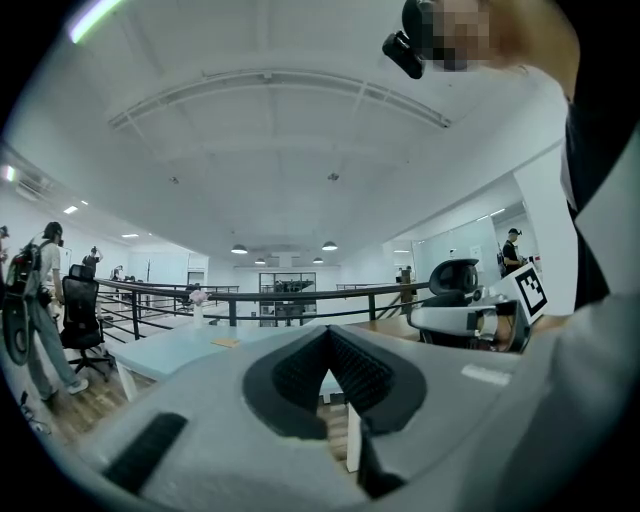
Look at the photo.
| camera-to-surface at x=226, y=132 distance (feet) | 6.6 |
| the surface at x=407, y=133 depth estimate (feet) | 7.2 |
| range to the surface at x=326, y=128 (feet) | 7.4 |
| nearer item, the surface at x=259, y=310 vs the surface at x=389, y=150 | surface at x=389, y=150 |
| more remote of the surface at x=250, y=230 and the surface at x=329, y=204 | surface at x=250, y=230 |
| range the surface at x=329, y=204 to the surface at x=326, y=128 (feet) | 8.1 |
